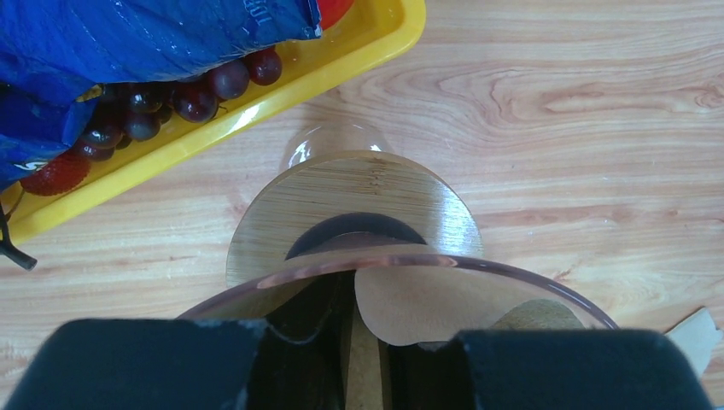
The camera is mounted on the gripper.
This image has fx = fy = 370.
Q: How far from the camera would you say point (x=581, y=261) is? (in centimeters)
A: 33.3 cm
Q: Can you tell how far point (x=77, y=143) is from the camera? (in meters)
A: 0.201 m
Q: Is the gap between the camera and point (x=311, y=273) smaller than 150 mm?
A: yes
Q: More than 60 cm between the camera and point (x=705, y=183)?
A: no
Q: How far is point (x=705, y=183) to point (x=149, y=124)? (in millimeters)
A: 428 mm
